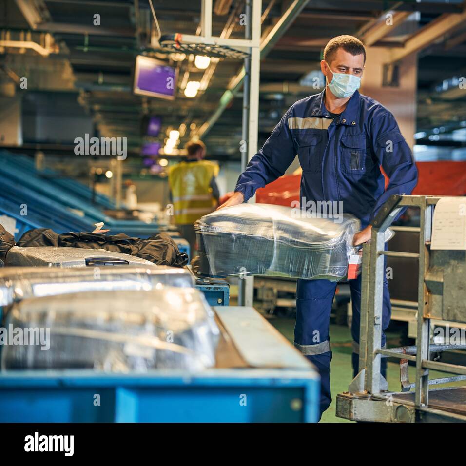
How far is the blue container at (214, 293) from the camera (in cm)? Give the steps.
Opposite edges: (196, 286), (229, 286)
True size ~ 16.1 cm
Size in pixels = 229 - 196 = 33 px
Focal length ~ 670 px
Depth = focal length * true size / size in pixels = 670 * 16.1 / 33 = 326.9 cm
